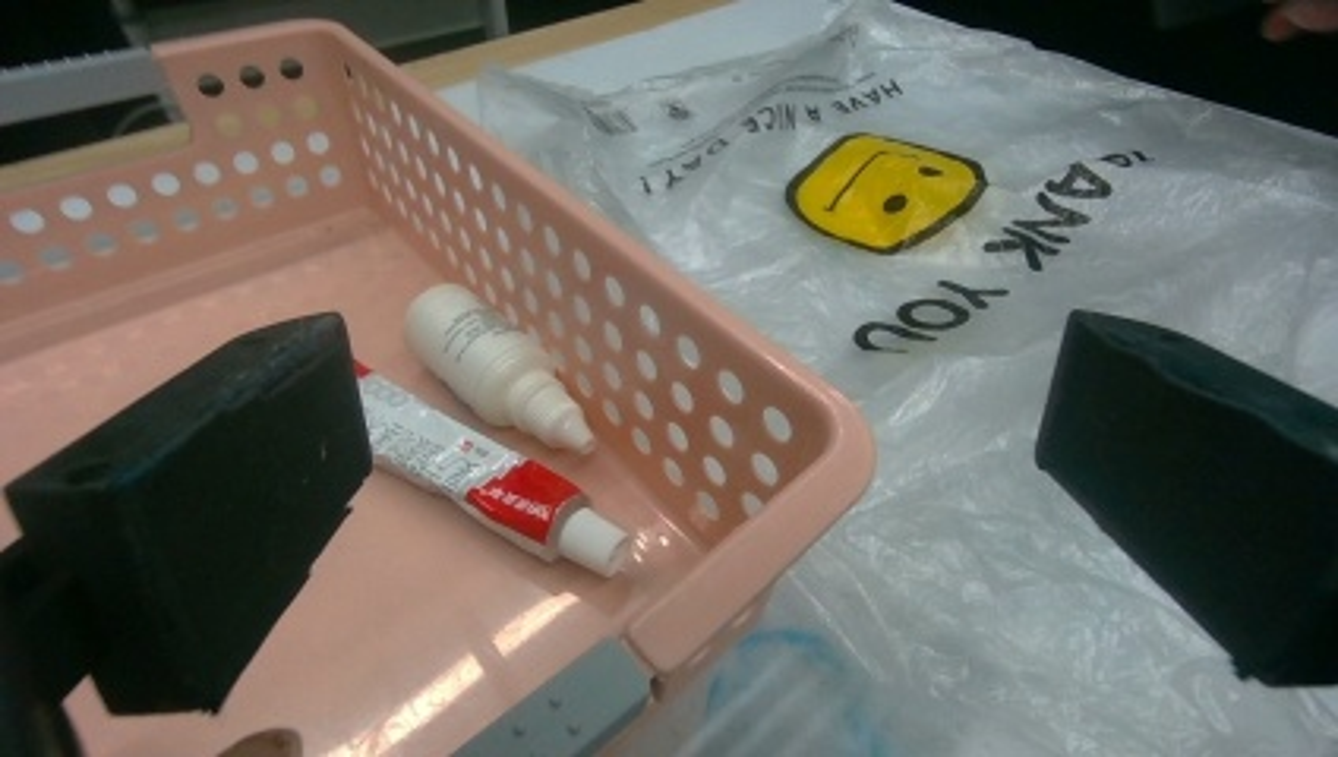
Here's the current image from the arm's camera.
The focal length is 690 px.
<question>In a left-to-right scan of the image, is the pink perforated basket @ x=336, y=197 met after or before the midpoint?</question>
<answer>before</answer>
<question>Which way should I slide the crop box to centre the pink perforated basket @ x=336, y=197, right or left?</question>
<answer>left</answer>
